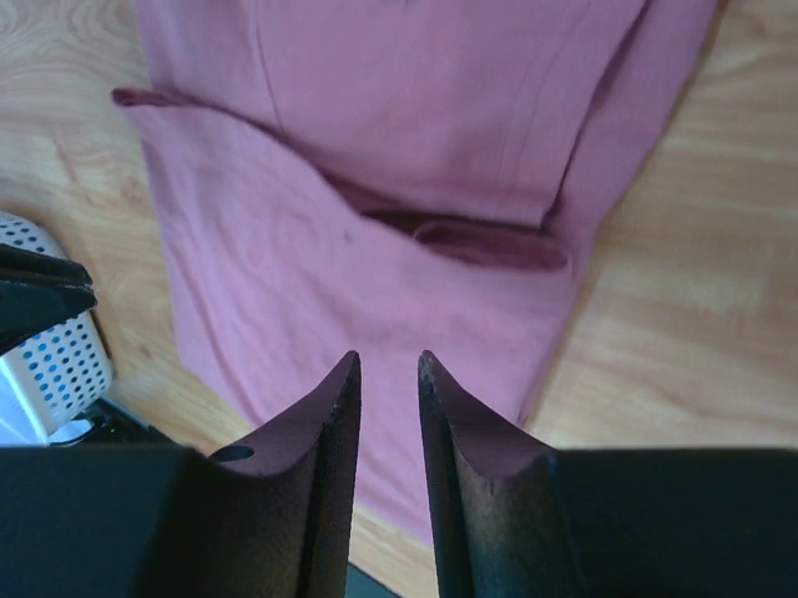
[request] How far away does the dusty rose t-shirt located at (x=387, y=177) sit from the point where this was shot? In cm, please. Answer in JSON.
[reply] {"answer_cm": 18.2}
